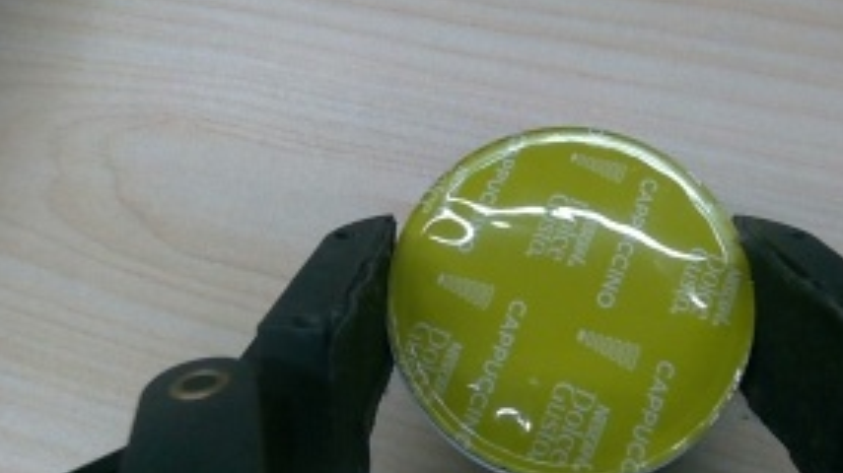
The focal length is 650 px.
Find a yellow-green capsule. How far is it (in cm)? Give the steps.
Location: (566, 308)
Edges: (391, 307), (752, 307)
Size in pixels = 752 - 391 = 361 px
Physical size ≈ 4.9 cm
Depth = focal length · physical size / size in pixels = 650 · 4.9 / 361 = 8.8 cm
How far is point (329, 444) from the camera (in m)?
0.069
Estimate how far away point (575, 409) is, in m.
0.082
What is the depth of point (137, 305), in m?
0.135
